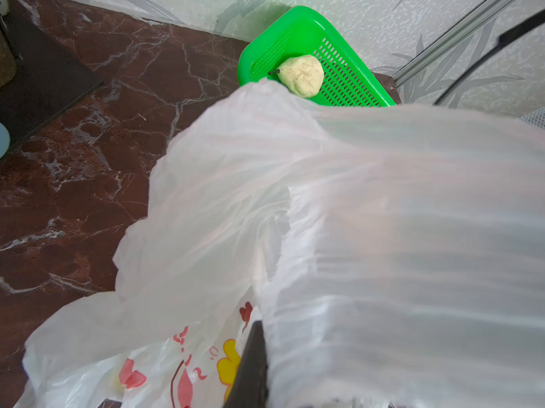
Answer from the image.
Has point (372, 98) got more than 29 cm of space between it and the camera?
yes
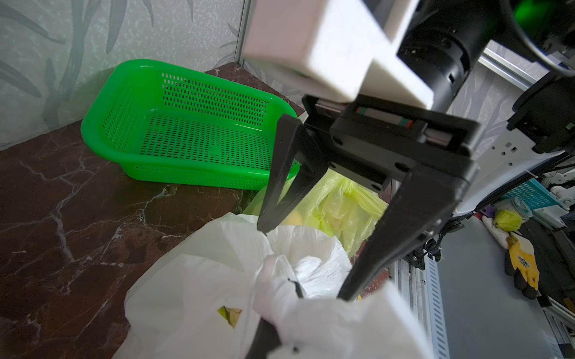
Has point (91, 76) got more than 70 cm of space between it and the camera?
no
